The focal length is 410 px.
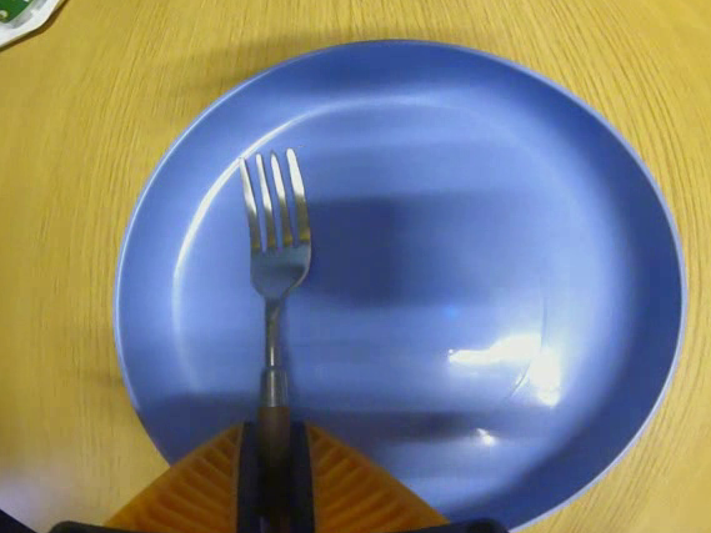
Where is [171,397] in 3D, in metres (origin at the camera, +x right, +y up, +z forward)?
(-0.070, -0.060, 0.141)

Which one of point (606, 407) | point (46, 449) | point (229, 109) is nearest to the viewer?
point (606, 407)

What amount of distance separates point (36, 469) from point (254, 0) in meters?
0.363

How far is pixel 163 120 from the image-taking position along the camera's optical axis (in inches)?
7.16

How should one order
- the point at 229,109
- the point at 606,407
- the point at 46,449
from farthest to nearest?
the point at 46,449
the point at 229,109
the point at 606,407

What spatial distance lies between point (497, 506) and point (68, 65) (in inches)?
15.33

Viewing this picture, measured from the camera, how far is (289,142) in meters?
0.159

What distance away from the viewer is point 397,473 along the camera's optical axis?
0.458 feet

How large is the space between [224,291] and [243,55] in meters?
0.140

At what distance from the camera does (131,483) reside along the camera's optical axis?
161 millimetres

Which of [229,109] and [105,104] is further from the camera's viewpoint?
[105,104]

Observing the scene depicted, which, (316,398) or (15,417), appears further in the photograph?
(15,417)

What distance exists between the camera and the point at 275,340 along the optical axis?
146 millimetres

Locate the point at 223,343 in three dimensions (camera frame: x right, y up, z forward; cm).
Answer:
(-5.2, -3.6, 15.4)

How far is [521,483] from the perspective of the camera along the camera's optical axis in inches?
4.88

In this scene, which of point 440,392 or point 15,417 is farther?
point 15,417

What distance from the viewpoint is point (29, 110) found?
0.212m

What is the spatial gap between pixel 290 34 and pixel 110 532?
0.237m

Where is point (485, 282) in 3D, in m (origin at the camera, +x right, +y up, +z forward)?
(0.048, -0.007, 0.145)

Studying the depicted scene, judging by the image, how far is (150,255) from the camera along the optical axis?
0.146 m

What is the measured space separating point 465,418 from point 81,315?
0.619 ft

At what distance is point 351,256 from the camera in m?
0.153

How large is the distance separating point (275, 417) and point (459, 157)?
0.421 feet
